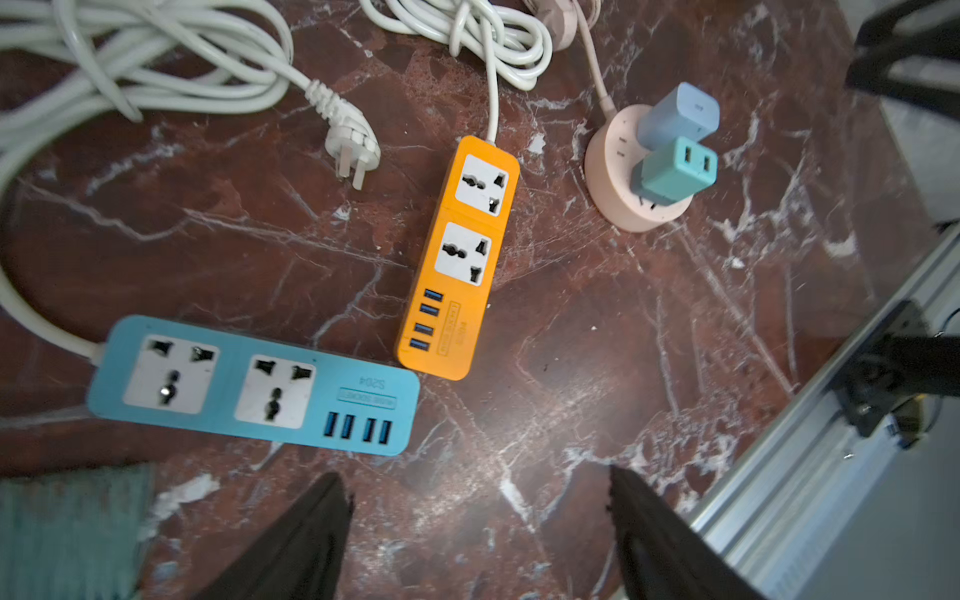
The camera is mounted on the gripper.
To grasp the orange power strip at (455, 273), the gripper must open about 49 mm.
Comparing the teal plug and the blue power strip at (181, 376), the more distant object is the teal plug.
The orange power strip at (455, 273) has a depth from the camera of 226 mm.
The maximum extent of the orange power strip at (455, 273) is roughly 157 mm.
